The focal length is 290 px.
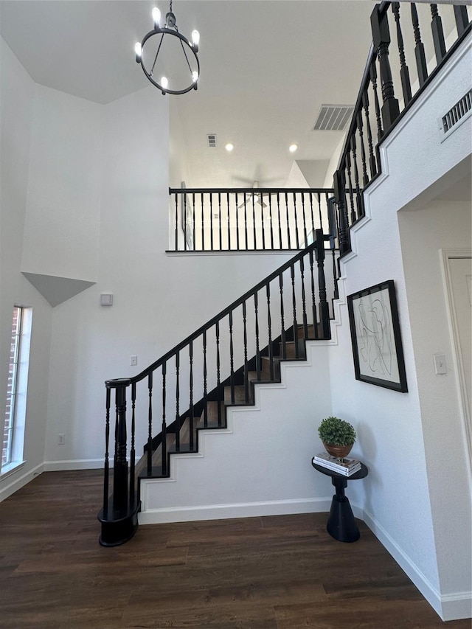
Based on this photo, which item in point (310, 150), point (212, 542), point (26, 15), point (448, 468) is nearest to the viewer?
point (448, 468)

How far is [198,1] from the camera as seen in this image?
3.42 meters

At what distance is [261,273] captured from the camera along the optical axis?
4.07 metres

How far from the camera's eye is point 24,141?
3.37 metres

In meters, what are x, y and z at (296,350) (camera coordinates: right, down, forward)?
(0.58, 0.35, 2.73)

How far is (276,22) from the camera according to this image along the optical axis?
367 centimetres

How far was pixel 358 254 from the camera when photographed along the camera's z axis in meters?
2.39

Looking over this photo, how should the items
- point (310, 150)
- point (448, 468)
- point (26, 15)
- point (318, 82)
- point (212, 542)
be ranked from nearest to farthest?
1. point (448, 468)
2. point (212, 542)
3. point (26, 15)
4. point (318, 82)
5. point (310, 150)

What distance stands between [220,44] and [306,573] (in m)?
5.78

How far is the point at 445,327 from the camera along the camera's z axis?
5.80 feet

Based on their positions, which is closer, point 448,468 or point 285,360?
point 448,468

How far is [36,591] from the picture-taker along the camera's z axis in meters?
1.77

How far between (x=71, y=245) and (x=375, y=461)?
13.3ft

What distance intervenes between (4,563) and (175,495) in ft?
3.95

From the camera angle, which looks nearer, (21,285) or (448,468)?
(448,468)

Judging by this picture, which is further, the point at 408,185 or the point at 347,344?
the point at 347,344

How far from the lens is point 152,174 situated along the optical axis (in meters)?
4.18

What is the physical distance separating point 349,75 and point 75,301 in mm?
5256

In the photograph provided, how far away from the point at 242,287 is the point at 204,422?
6.62 ft

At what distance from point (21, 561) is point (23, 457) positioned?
151cm

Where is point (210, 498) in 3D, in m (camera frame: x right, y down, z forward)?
(-0.22, 1.60, 2.48)

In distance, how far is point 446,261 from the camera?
181 centimetres

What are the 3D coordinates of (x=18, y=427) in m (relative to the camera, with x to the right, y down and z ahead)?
(-2.47, 1.29, 3.25)
